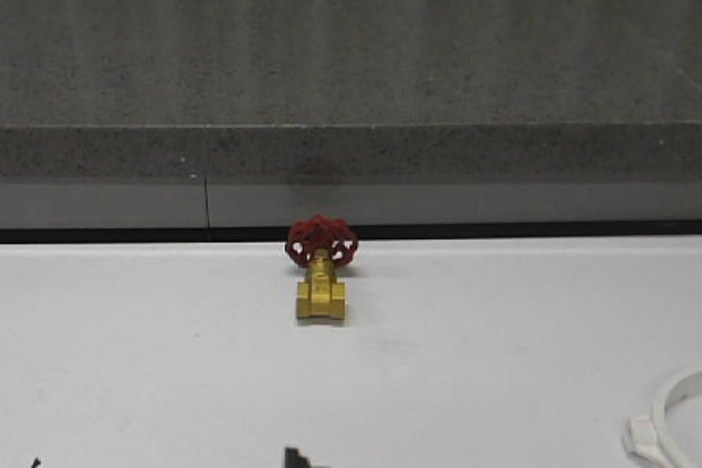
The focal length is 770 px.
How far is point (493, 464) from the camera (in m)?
0.43
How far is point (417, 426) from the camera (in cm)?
45.8
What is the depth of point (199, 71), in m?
0.55
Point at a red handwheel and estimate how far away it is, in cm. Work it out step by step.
Position in the image: (320, 237)
Opposite edges: (286, 242), (356, 239)
Span in pixels = √((356 − 286)² + (242 − 239)²) = 70 px
Physical span ≈ 5.1 cm
Depth = focal length × physical span / span in pixels = 770 × 5.1 / 70 = 56.1 cm
